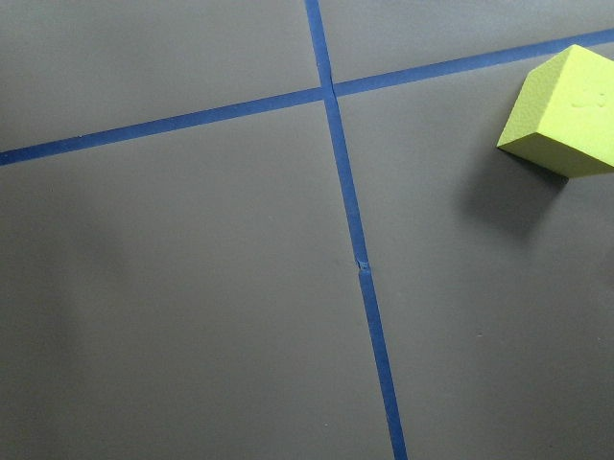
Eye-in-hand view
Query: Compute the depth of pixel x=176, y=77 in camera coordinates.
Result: 0.334 metres
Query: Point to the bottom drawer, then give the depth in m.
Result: not in this picture
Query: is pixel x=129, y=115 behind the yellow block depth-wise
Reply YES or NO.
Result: YES
